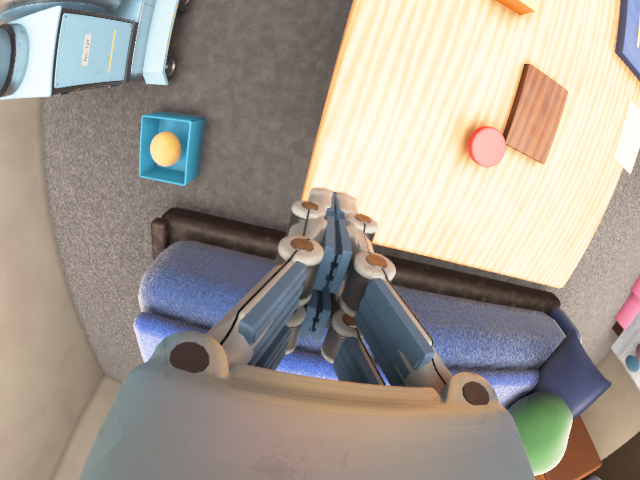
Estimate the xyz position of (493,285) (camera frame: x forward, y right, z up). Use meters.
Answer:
(1.190, 0.817, -0.214)

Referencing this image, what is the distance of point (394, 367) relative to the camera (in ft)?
0.25

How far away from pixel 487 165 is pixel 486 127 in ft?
0.17

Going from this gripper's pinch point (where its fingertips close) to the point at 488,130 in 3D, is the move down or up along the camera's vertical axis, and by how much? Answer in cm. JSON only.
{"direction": "up", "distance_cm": 14.3}

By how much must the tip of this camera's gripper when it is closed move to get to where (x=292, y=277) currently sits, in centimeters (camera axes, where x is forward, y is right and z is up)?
(-6.9, -0.9, -0.8)

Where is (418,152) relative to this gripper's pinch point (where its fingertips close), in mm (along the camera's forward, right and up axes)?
(219, 132, 121)

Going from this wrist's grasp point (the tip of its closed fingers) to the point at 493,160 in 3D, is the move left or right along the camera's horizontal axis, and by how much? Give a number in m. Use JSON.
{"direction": "right", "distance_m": 0.230}

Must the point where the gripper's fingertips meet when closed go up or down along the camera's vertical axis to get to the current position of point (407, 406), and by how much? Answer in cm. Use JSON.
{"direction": "down", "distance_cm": 3.0}

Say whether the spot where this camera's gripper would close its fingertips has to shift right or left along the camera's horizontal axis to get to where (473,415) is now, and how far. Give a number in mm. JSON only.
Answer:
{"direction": "right", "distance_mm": 30}

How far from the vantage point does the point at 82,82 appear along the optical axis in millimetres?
503

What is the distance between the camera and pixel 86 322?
1648mm

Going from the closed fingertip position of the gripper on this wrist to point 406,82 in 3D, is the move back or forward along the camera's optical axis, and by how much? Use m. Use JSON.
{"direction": "forward", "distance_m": 0.174}

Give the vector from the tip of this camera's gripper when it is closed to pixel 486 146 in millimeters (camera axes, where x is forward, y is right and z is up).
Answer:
(174, 215, 124)

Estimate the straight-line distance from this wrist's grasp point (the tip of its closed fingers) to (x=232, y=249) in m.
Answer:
0.99

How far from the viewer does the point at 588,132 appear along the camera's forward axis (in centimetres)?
32.3

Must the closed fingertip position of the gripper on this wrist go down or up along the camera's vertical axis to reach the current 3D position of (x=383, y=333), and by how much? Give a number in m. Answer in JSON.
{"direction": "down", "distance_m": 0.025}

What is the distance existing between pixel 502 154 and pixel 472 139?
5.1 centimetres

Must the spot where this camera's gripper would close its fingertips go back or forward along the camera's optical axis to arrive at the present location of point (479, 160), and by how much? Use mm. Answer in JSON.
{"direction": "forward", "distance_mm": 183}

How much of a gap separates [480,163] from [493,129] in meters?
0.05

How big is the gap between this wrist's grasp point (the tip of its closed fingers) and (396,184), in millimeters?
276
